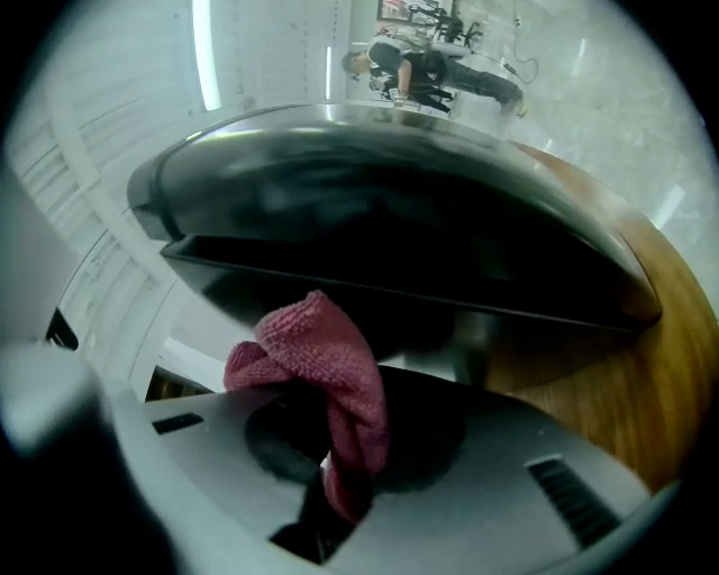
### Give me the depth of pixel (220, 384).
86.3 centimetres

